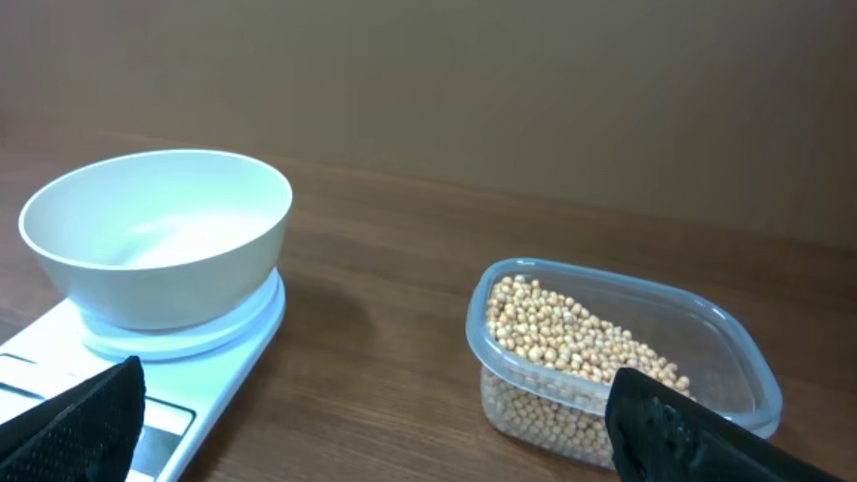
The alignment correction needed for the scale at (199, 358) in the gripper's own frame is 11.4 cm left and 13.8 cm down.
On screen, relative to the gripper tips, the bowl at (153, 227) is higher.
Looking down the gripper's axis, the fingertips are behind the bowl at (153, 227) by 27.4 cm.
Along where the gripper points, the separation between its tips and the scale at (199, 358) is 16.5 cm.
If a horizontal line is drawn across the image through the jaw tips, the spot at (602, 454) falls below it.
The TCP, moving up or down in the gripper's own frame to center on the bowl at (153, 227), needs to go 9.9 cm down.
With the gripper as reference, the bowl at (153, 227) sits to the left.
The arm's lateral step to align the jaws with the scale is 11.4 cm left.
